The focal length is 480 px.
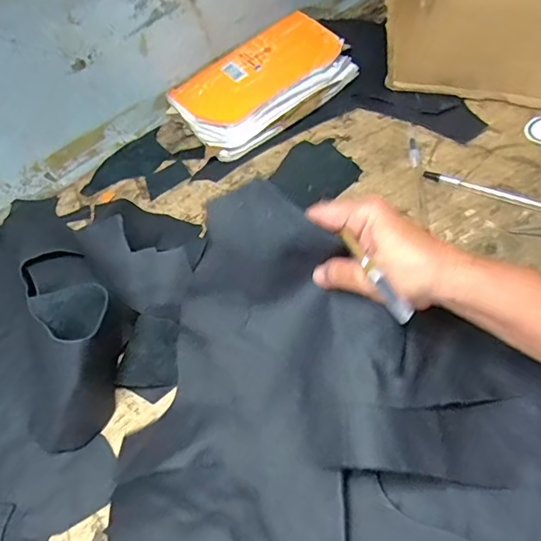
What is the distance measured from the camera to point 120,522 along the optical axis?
1.067 ft

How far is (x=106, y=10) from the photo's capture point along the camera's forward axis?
503 millimetres

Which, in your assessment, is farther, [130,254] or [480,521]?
[130,254]

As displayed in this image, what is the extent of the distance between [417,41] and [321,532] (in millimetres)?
448

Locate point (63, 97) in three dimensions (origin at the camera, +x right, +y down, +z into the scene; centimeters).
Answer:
(-23.5, -19.6, 53.7)

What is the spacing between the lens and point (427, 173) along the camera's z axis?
1.569ft

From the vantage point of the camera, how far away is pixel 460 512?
31.6cm

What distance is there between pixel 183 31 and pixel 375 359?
45.4 centimetres

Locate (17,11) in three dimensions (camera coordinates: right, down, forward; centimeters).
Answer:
(-24.7, -25.3, 46.0)

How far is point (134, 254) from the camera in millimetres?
414

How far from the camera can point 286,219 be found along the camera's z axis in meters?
0.335

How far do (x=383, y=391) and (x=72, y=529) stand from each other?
25.7 centimetres

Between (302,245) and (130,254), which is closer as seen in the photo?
(302,245)

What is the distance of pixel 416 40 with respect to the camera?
479mm

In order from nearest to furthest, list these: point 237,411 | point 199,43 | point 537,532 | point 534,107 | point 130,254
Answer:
point 537,532 → point 237,411 → point 130,254 → point 534,107 → point 199,43

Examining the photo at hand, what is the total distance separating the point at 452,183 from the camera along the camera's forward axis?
18.35 inches

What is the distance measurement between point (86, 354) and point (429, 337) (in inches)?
9.93

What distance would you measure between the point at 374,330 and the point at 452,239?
152 mm

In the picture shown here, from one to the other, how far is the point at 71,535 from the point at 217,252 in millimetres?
240

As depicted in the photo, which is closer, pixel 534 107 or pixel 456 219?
pixel 456 219

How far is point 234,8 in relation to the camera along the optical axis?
0.581m

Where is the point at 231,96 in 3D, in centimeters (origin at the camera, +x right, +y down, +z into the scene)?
(-4.5, -19.9, 54.4)

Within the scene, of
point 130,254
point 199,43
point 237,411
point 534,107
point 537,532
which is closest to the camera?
point 537,532
